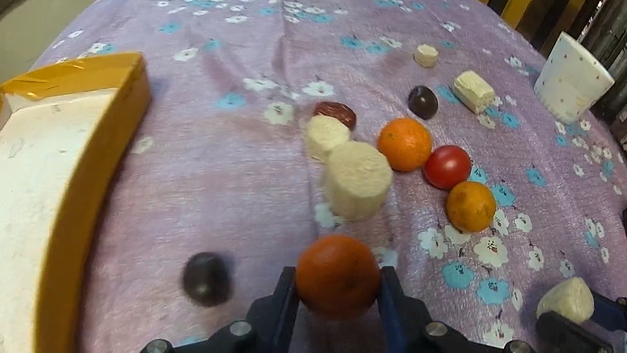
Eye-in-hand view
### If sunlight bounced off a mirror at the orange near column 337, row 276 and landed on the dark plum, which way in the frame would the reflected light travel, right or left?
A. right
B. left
B.

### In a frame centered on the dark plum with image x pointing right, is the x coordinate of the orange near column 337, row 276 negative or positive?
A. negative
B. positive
B.

